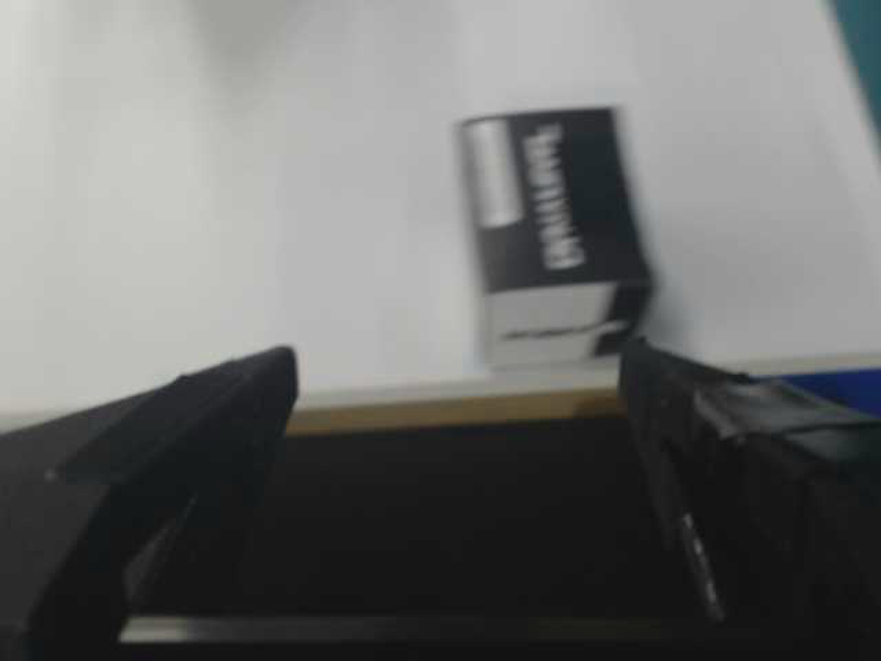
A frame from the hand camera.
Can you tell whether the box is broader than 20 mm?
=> yep
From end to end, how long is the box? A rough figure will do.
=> It's 79 mm long.
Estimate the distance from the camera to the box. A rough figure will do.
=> Looks like 249 mm.
